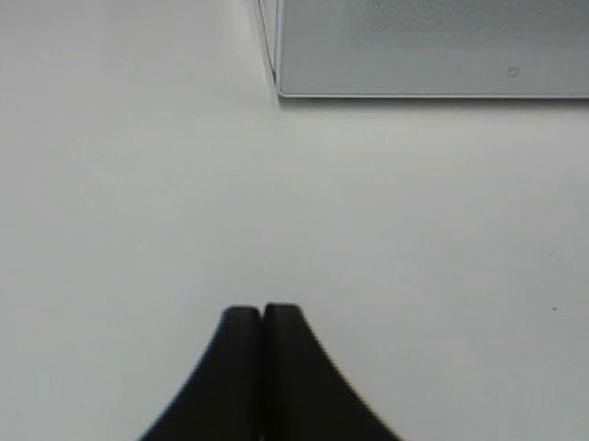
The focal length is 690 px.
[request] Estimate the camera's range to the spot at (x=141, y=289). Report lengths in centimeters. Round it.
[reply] 41 cm
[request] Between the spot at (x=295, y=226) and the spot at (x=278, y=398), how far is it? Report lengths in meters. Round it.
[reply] 0.36 m
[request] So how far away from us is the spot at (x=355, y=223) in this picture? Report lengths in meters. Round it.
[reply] 0.45 m
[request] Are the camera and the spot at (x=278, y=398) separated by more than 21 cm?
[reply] nope
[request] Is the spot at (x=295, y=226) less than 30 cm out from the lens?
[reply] nope
